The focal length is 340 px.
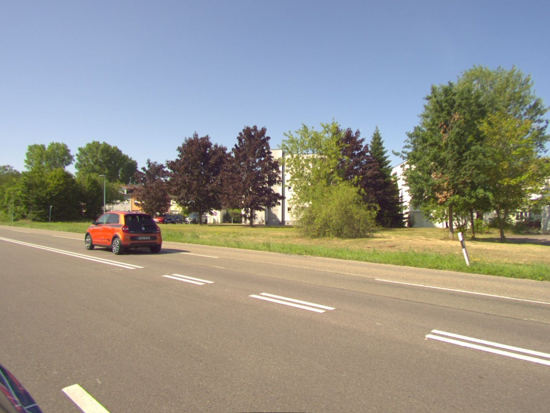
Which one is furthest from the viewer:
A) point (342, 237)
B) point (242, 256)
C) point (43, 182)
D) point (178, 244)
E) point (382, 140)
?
point (43, 182)

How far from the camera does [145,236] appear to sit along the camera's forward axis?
10.8 meters

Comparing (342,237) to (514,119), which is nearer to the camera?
(342,237)

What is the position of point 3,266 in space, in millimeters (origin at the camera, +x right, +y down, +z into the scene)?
(-7658, 1637, 9692)

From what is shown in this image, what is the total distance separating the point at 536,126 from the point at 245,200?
23007mm

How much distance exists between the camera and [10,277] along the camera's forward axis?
8015 millimetres

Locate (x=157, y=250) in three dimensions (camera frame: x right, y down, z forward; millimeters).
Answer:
(-3713, 1369, 10900)

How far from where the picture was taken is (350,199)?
1856 cm

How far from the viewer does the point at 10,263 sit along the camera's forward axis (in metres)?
10.3

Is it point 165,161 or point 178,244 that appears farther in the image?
point 165,161

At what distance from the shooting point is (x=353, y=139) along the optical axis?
36.3 meters

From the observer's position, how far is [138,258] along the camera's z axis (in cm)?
1100

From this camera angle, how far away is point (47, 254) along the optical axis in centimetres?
1236

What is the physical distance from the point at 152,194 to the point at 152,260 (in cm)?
3874

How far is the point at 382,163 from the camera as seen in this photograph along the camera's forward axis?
38.7m

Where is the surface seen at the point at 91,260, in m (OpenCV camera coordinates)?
(-5.60, 1.61, 10.49)

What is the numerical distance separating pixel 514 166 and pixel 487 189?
97.1 inches

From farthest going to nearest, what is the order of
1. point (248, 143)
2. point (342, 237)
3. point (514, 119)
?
point (248, 143)
point (514, 119)
point (342, 237)

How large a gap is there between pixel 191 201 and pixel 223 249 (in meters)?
22.3

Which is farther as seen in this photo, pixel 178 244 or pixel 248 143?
pixel 248 143

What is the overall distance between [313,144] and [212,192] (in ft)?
47.4

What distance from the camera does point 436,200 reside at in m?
20.7

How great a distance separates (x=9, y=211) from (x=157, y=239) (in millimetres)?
69530
